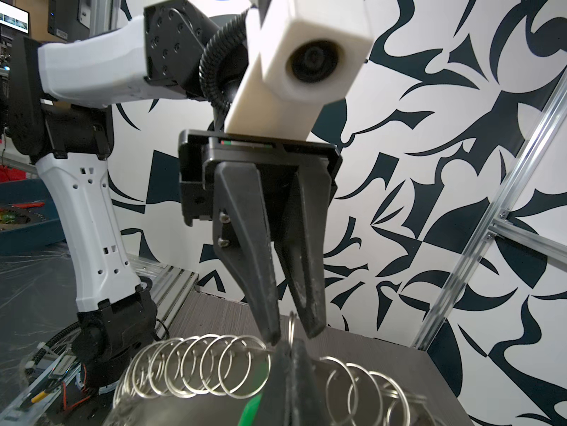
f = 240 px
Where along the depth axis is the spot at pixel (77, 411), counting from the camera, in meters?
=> 0.332 m.
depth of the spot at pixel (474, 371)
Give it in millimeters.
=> 585 mm.
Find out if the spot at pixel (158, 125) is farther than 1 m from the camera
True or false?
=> False.
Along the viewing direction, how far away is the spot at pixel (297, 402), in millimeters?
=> 65 mm.
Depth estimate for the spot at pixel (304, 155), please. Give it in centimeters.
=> 15.4 cm.
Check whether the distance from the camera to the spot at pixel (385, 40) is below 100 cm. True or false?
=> True.
